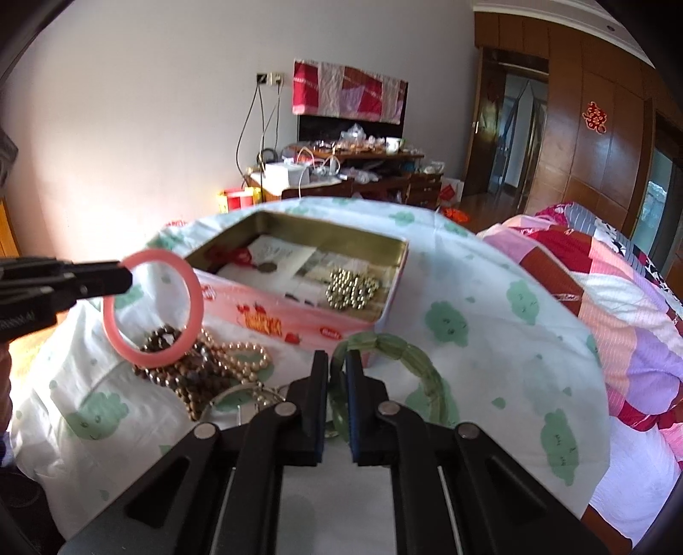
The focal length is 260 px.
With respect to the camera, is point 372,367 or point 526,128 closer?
point 372,367

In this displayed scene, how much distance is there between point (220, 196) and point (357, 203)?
114.6 cm

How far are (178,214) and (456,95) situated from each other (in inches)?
109.36

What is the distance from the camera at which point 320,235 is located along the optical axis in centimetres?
31.7

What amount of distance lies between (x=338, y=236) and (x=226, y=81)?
56.77 inches

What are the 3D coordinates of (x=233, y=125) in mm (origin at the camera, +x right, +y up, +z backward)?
(-573, 949, -1207)

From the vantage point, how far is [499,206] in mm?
2906

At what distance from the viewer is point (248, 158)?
1375mm

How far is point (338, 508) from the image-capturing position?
0.110m

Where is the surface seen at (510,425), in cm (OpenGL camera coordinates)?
(13.4, -10.2, -14.4)

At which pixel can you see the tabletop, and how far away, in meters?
[491,363], 0.194 meters

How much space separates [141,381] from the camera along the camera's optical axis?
0.156 m

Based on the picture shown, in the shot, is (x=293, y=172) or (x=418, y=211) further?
(x=293, y=172)

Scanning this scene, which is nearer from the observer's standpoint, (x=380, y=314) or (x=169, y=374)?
(x=169, y=374)

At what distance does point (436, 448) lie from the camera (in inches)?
2.45

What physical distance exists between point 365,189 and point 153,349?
1519mm

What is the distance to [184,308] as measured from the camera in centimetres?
23.5

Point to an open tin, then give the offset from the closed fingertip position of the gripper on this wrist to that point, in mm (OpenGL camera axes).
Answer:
(299,320), offset (-26, 15, -60)

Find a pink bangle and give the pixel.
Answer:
(194,295)

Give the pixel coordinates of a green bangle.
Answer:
[410, 354]

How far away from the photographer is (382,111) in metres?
1.513
